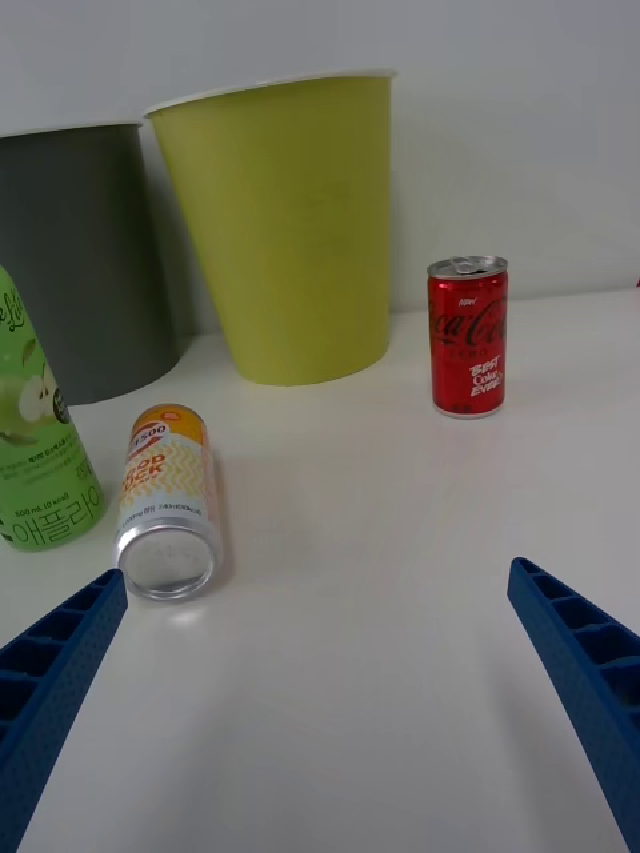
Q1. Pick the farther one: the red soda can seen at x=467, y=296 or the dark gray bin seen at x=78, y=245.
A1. dark gray bin

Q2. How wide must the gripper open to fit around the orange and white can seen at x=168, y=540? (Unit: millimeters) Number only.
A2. 49

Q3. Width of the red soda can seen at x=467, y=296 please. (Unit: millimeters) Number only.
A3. 50

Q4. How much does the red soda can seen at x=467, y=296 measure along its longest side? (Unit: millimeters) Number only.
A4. 111

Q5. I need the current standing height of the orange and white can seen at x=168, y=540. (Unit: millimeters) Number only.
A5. 53

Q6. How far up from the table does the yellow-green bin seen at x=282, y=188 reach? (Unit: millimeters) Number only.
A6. 225

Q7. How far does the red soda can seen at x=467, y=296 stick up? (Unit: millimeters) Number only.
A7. 105

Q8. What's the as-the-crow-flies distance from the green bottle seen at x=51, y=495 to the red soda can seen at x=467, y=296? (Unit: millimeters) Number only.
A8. 280

